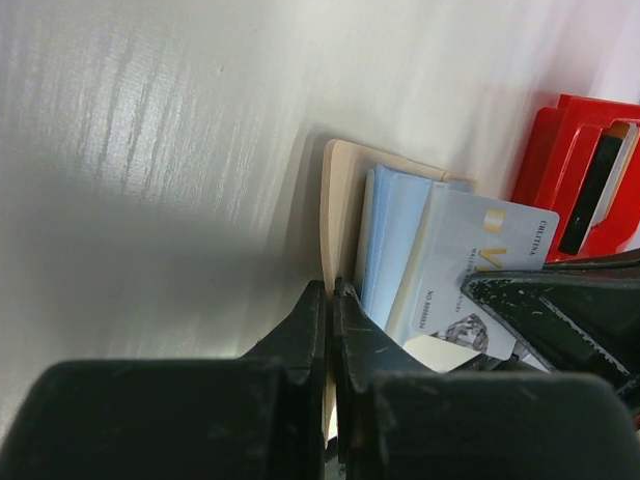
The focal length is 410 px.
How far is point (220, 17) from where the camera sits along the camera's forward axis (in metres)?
0.09

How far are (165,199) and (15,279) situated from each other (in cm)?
3.4

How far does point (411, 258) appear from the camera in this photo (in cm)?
19.5

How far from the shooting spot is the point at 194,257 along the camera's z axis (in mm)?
112

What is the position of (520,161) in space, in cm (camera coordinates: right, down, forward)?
(14.8, -5.8, 29.4)

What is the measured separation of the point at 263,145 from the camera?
116mm

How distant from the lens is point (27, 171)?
0.08m

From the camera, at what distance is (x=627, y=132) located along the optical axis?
25.4 cm

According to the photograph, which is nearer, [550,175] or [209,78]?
[209,78]

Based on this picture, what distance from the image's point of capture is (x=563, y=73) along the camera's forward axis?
0.30m

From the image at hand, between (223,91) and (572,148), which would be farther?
(572,148)

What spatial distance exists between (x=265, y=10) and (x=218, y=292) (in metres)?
0.08

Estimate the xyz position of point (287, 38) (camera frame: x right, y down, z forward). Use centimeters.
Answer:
(-0.9, -5.4, 10.9)

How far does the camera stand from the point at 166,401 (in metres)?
0.03

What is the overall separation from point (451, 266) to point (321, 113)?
0.378 ft

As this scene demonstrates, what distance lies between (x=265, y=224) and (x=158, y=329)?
43mm

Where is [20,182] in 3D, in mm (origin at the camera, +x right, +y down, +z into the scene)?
(-56, -11, 77)

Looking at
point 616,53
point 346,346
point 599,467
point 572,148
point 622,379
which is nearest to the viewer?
point 599,467

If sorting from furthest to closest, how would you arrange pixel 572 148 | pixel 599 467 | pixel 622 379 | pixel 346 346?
pixel 572 148
pixel 622 379
pixel 346 346
pixel 599 467

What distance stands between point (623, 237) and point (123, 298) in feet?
1.39

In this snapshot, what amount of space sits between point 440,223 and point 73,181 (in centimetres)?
16.1

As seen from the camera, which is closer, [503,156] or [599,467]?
[599,467]

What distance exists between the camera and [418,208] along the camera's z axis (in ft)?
0.60
